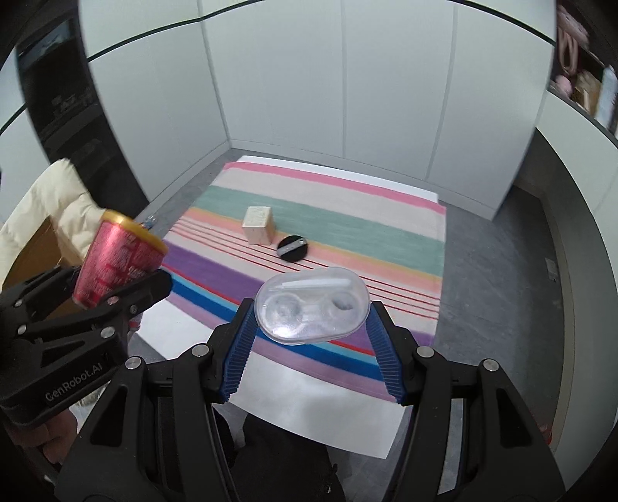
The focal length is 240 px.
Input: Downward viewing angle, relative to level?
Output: 53 degrees
